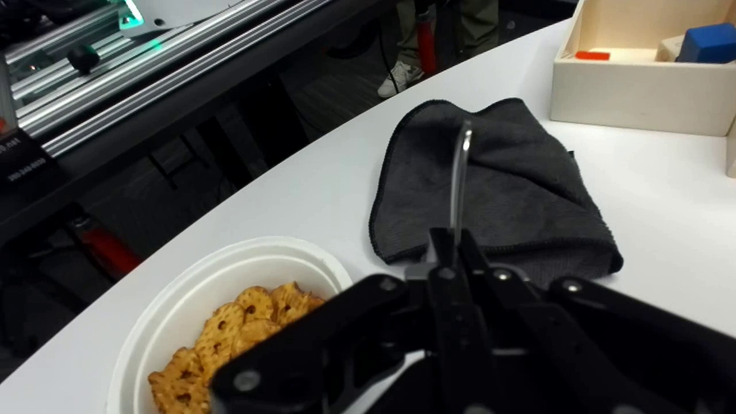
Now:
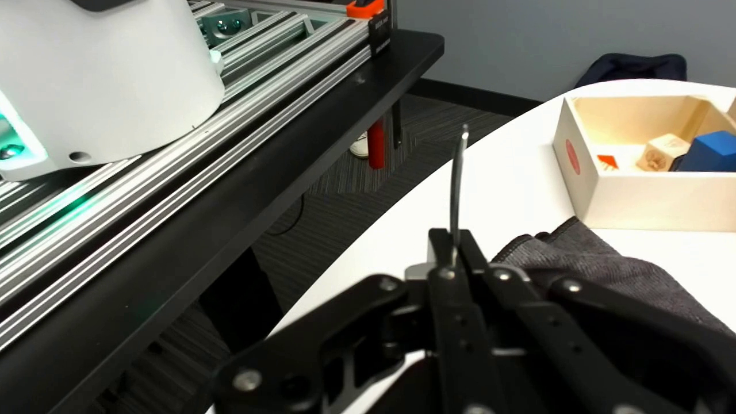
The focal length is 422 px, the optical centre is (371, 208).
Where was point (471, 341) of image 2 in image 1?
on the gripper
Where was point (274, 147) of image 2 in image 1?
[294, 28]
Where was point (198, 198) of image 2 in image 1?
[230, 59]
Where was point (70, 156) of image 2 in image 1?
[155, 22]
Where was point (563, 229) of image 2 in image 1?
[497, 106]
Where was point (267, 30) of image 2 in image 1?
out of view
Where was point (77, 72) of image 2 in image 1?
out of view
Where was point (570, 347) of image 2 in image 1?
on the gripper
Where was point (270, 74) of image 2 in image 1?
out of view
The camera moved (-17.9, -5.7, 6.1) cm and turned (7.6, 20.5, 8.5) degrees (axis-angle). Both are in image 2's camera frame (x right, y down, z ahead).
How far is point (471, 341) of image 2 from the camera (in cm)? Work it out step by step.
Same point in image 1: it moves with the camera, so can't triangulate
Depth by eye ≈ 9.1 cm
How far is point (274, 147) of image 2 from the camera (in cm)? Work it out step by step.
Same point in image 1: (294, 28)
Lens distortion: small
With the camera's turn undone = (294, 28) rotated by (-7.6, -20.5, -8.5) degrees = (102, 96)
Disparity in x = 102 − 274 = -172 px
Pixels from centre = 102 − 371 = -269 px
Depth = (focal length × move right − pixels from centre × move ahead) / disparity = (422 × (-17.9) − (-269) × 6.1) / (-172) = (-7553.8 − (-1640.9)) / (-172) = -5912.9 / (-172) = 34.4 cm
